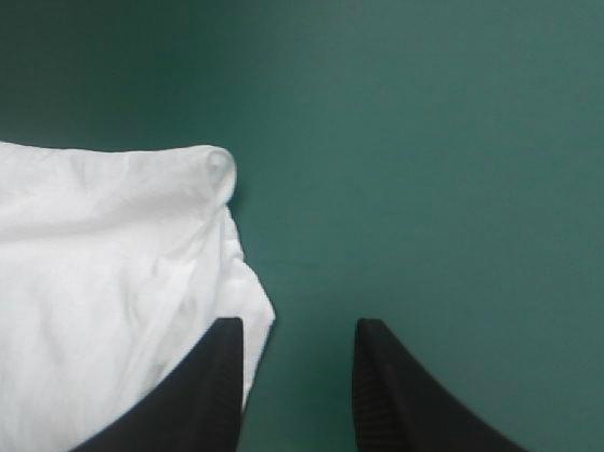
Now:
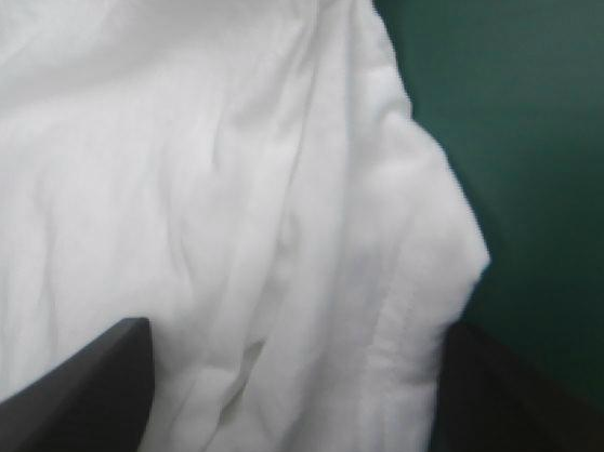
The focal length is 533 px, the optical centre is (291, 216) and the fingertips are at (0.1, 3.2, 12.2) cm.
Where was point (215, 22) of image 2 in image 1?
[159, 215]
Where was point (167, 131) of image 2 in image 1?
[124, 261]
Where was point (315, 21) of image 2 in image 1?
[209, 220]
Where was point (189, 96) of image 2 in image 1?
[141, 248]
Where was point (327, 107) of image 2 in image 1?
[210, 253]
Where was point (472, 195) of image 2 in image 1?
[270, 295]
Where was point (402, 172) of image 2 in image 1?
[241, 284]
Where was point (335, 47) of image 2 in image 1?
[215, 230]
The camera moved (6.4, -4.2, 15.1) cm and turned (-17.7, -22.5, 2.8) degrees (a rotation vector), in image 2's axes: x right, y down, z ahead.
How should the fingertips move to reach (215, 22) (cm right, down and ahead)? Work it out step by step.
Match in image 1: (159, 215)
Lens distortion: small
Corrected for the turn = (159, 215) rotated by (17.7, 22.5, -2.8) degrees = (368, 46)
Parallax in x = 368 - 215 = 153 px
Pixels from centre = 368 - 291 = 77 px
Depth = (focal length * move right - pixels from centre * move ahead) / parallax = (533 * 6.4 - 77 * 15.1) / 153 = (3411.2 - 1162.7) / 153 = 2248.5 / 153 = 14.7 cm
Right of the camera = (x - centre x) * depth / focal length = (215 - 291) * 14.7 / 533 = -2.1 cm
Down from the camera = (y - centre y) * depth / focal length = (22 - 216) * 14.7 / 533 = -5.4 cm
From the fingertips = (right, down, depth) - fingertips = (-2.1, -5.4, 14.7) - (0.1, 3.2, 12.2) = (-2.2, -8.6, 2.5) cm
Would closing now pinch that exact spot? no
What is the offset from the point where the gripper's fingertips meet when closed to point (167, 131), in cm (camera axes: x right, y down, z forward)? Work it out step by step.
Match in image 1: (124, 261)
Lens distortion: small
Corrected for the turn = (124, 261) rotated by (17.7, 22.5, -2.8) degrees = (337, 97)
Parallax in x = 337 - 167 = 170 px
Pixels from centre = 337 - 291 = 46 px
Depth = (focal length * move right - pixels from centre * move ahead) / parallax = (533 * 6.4 - 46 * 15.1) / 170 = (3411.2 - 694.6) / 170 = 2716.6 / 170 = 16.0 cm
Right of the camera = (x - centre x) * depth / focal length = (167 - 291) * 16.0 / 533 = -3.7 cm
Down from the camera = (y - centre y) * depth / focal length = (131 - 216) * 16.0 / 533 = -2.6 cm
From the fingertips = (right, down, depth) - fingertips = (-3.7, -2.6, 16.0) - (0.1, 3.2, 12.2) = (-3.8, -5.8, 3.8) cm
Would closing now pinch that exact spot? no
